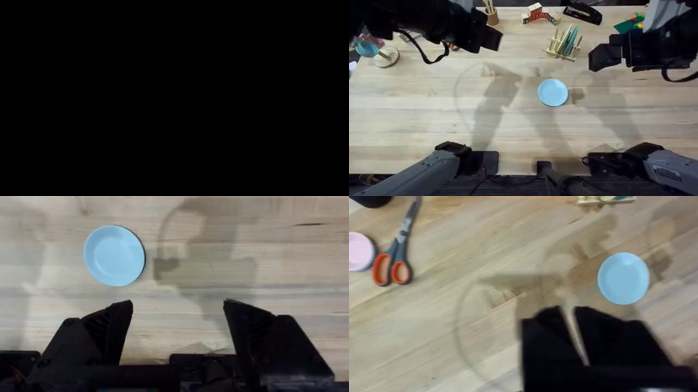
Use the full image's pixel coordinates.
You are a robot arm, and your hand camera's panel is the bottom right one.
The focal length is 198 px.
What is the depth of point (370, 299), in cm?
42.1
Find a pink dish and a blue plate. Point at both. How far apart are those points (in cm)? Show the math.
Pink dish: pixel (360, 251), depth ~ 41.3 cm
Blue plate: pixel (624, 277), depth ~ 43.8 cm
Difference across the image ~ 56.4 cm
Depth difference = 43.8 - 41.3 = 2.5 cm
Total distance = sqrt(difference across the image**2 + depth difference**2) = sqrt(56.4**2 + 2.5**2) = 56.5 cm
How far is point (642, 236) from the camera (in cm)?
44.4
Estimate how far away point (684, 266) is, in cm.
44.7
